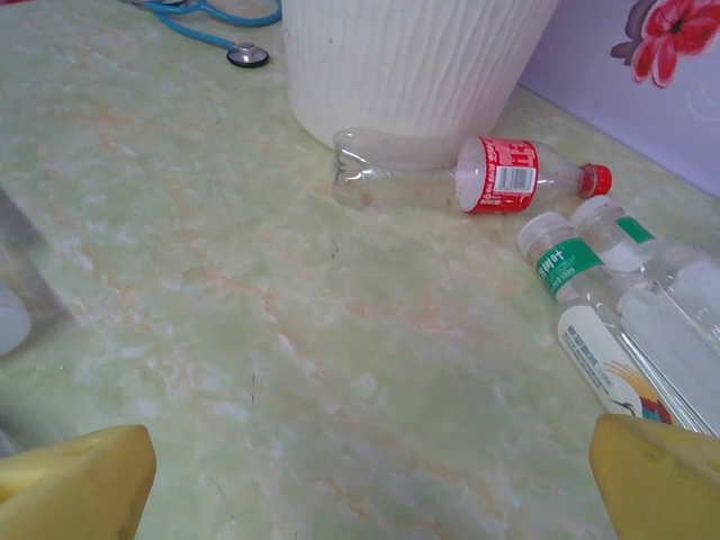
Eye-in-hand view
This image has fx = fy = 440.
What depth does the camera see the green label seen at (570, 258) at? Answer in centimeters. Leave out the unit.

30.7

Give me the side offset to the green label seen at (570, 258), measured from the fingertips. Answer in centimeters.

14.4 right

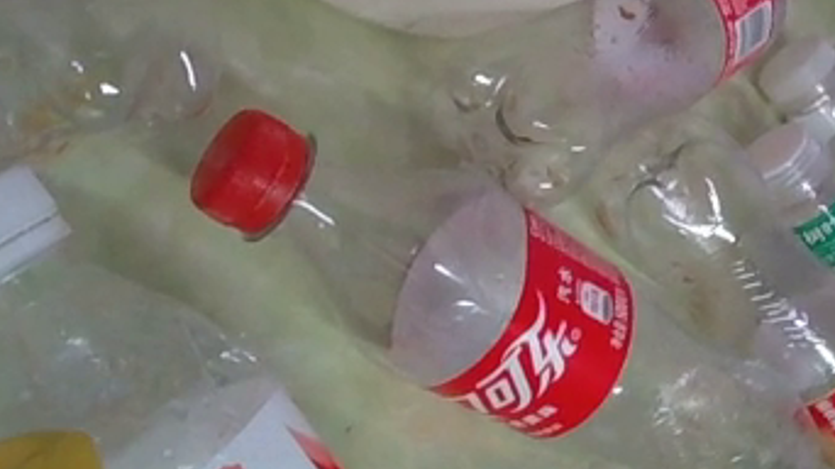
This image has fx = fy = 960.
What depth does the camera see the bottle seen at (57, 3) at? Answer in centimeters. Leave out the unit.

21.2

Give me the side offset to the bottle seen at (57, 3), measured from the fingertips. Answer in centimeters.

11.5 left

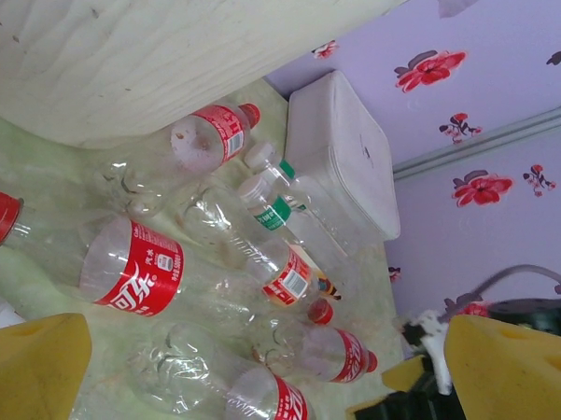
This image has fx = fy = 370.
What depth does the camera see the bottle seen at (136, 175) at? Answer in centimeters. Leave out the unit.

27.8

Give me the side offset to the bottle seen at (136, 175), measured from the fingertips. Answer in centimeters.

10.0 left

